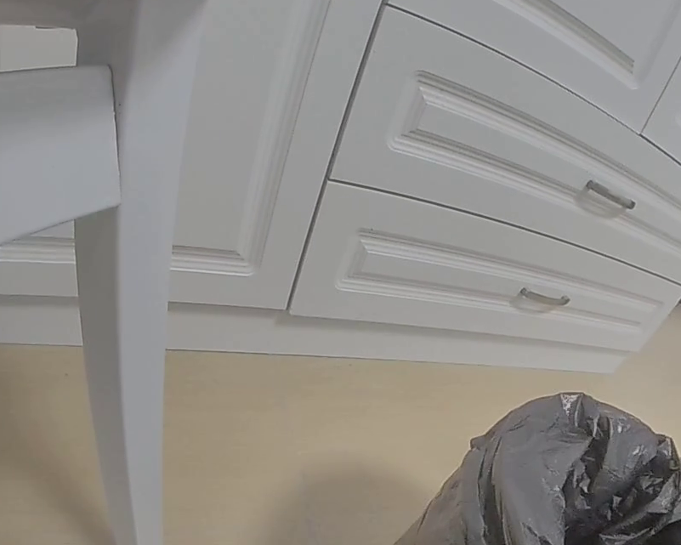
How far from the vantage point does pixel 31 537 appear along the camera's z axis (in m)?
0.29

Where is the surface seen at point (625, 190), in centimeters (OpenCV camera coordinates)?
(41.0, -13.9, 59.3)

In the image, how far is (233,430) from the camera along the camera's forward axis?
47.1 cm

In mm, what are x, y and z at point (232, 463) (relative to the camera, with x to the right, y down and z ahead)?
(-117, 201, 431)

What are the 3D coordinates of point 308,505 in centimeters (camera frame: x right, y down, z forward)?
(-3.4, 24.0, 41.4)

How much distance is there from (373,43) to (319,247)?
0.746ft

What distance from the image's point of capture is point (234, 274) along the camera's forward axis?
0.51 m

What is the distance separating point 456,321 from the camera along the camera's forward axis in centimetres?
65.7

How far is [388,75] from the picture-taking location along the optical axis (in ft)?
1.43

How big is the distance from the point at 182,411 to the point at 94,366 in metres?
0.35

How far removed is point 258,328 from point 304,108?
281 mm

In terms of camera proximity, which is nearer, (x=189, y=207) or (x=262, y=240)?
(x=189, y=207)

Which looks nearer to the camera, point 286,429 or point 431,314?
point 286,429

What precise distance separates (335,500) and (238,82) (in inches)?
16.99

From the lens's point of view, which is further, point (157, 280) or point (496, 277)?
point (496, 277)

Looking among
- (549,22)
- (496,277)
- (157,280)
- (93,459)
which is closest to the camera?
(157,280)

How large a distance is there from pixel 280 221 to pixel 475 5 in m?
0.30

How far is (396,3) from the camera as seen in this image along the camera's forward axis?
0.40 metres

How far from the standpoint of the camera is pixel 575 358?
816mm

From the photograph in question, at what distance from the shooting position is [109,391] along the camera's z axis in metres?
0.16

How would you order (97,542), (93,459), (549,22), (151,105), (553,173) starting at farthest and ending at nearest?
(553,173), (549,22), (93,459), (97,542), (151,105)

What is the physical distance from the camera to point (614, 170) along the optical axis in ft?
1.86

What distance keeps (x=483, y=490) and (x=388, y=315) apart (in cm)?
39.8
